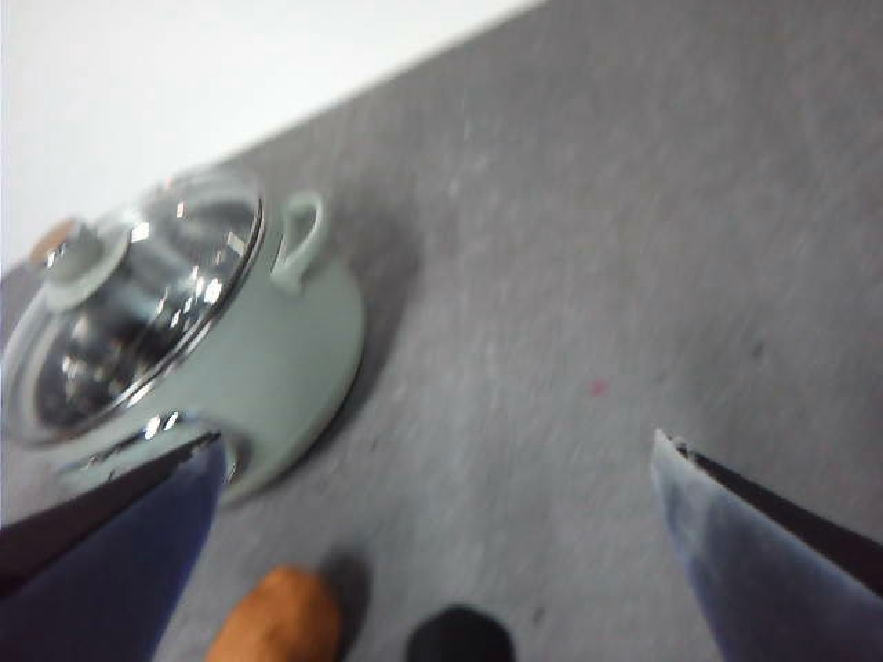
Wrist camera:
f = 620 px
**Horizontally speaking, is the lid @ (135, 283) right of the tool tip? (Y/N)**
N.

**How much lateral travel brings the tool tip in line with the pot @ (231, 350)? Measure in meters.**
0.131 m to the left.

**Question for the scene: gripper goes 0.77 m ahead in its facing direction — is the lid @ (135, 283) still beyond it? (Y/N)**
N.

**Camera distance of the pot @ (231, 350)? Measure in meters.**
0.371 m.

